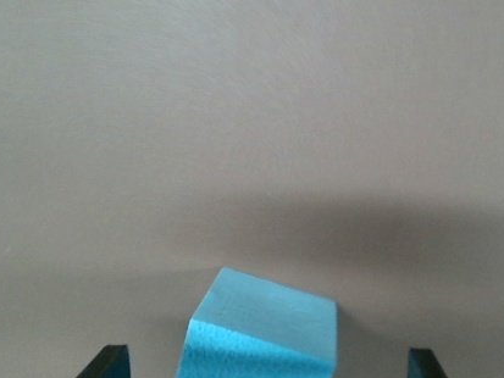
**Question:** In the approach direction, what's the distance between the fingertips and the block at x=259, y=355 in centimetres?
**Answer:** 1.7 centimeters

**Question:** Relative to my fingertips, how far to the side is the block at x=259, y=355 in centimetres?
**Answer:** 0.6 centimeters left

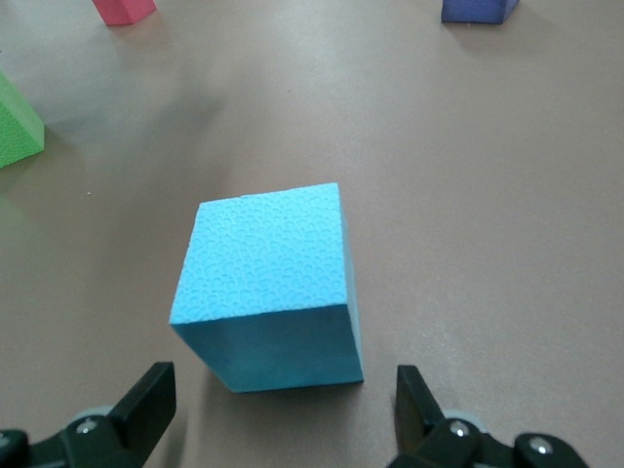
**Question:** Relative to my fingertips, how far to the side is the block at x=265, y=307 in centimetres?
**Answer:** 0.6 centimeters left

